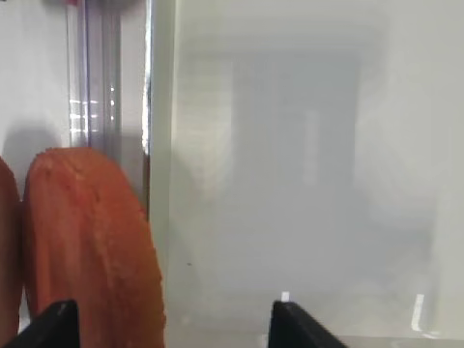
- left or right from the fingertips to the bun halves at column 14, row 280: left
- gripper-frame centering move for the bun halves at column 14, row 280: left 6.3 cm and down 2.5 cm
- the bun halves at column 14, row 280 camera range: 18.9 cm
